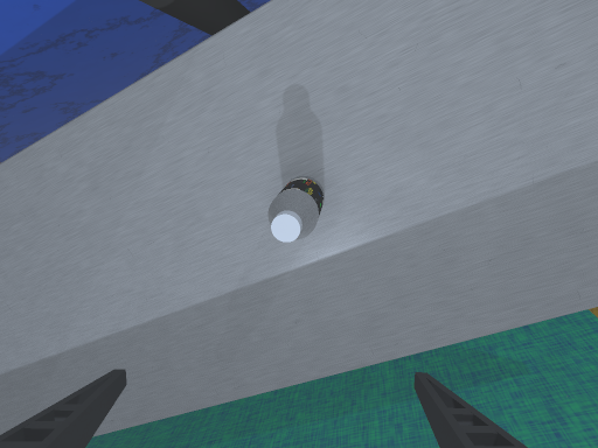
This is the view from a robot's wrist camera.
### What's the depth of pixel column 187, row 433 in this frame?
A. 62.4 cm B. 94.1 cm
B. 94.1 cm

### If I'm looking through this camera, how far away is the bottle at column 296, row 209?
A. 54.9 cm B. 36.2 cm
B. 36.2 cm

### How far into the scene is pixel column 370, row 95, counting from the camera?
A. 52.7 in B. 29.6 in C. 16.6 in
C. 16.6 in

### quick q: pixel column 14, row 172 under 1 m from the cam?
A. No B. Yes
B. Yes

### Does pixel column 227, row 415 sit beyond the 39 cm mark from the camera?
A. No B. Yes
B. Yes

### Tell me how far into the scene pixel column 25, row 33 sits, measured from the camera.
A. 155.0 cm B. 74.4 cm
B. 74.4 cm

